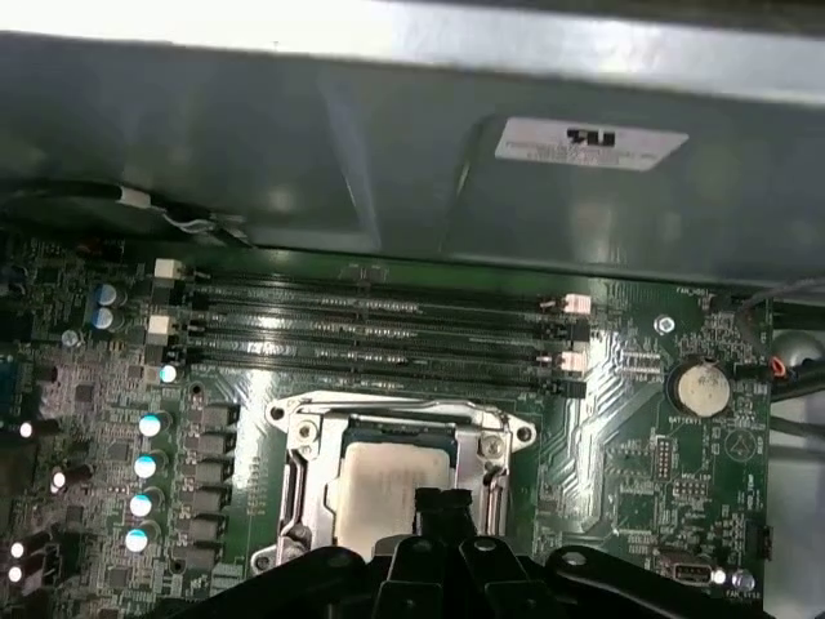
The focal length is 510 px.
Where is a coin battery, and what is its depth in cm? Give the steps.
Location: (699, 384)
Edges: (665, 386), (730, 386)
Span in pixels = 730 - 665 = 65 px
Actual span: about 2.3 cm
Depth = focal length * actual span / span in pixels = 510 * 2.3 / 65 = 18.0 cm
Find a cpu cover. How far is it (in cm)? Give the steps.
Location: (401, 415)
Edges: (283, 482), (535, 443)
Span in pixels = sqrt((535 - 283)^2 + (482 - 443)^2) = 255 px
Actual span: about 9.5 cm
Depth = focal length * actual span / span in pixels = 510 * 9.5 / 255 = 19.0 cm
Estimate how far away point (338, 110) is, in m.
0.09
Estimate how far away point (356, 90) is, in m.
0.08
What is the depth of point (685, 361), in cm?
19.8
